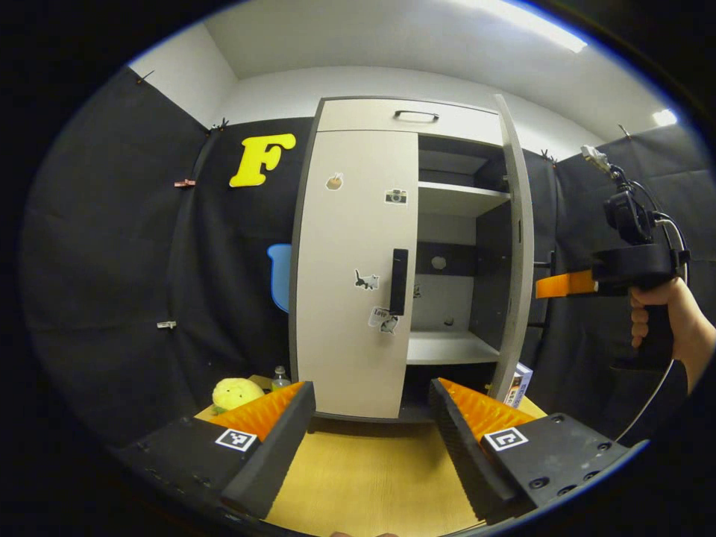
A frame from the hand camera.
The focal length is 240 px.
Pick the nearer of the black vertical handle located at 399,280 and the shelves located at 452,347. The black vertical handle
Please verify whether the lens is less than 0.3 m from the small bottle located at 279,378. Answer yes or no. No
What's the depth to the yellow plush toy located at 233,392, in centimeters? 59.2 cm
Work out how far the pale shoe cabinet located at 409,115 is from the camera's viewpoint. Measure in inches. 19.5 in
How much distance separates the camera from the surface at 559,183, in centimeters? 81.1 cm
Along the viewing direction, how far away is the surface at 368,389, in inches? 19.6 in
